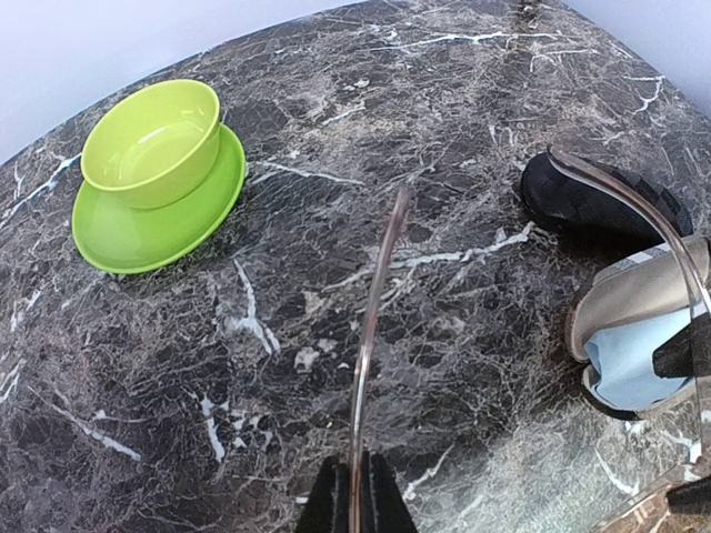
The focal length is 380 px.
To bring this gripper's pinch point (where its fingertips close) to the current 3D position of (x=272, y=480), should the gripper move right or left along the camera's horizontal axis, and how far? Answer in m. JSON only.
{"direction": "left", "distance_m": 0.043}

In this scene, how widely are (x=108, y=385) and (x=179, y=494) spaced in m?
0.086

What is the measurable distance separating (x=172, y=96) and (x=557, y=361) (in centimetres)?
34.4

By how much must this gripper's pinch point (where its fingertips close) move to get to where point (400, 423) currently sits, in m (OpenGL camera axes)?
(0.028, -0.033, -0.108)

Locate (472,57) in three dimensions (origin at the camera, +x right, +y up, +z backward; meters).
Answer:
(0.137, 0.229, -0.356)

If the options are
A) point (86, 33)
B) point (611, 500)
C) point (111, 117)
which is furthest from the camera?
point (86, 33)

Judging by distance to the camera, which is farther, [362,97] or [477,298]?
[362,97]

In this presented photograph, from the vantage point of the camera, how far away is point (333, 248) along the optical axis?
25.2cm

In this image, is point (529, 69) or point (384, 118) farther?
point (529, 69)

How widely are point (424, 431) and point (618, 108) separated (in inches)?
15.63

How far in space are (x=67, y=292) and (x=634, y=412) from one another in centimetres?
38.2

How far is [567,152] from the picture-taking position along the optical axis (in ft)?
0.954

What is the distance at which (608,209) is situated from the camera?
22.3cm

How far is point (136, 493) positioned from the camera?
179mm

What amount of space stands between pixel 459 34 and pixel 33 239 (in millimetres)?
500

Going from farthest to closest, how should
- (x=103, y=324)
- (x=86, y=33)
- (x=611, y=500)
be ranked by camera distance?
(x=86, y=33), (x=103, y=324), (x=611, y=500)

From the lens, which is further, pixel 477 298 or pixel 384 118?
pixel 384 118

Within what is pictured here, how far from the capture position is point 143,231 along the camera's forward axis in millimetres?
255

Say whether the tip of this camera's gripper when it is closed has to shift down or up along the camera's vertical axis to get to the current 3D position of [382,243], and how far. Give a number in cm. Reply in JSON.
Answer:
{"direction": "up", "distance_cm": 7.0}

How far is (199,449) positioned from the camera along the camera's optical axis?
194 mm

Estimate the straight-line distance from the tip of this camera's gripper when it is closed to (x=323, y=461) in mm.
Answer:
113

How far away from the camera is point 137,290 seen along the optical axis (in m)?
0.241

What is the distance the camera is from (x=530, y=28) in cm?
40.0

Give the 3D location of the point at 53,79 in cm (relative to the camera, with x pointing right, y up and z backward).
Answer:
(-33.7, 21.7, -31.2)

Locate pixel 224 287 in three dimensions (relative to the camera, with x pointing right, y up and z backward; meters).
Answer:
(-0.079, -0.012, -0.241)

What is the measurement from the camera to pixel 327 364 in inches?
8.54

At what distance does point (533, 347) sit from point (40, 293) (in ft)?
1.208
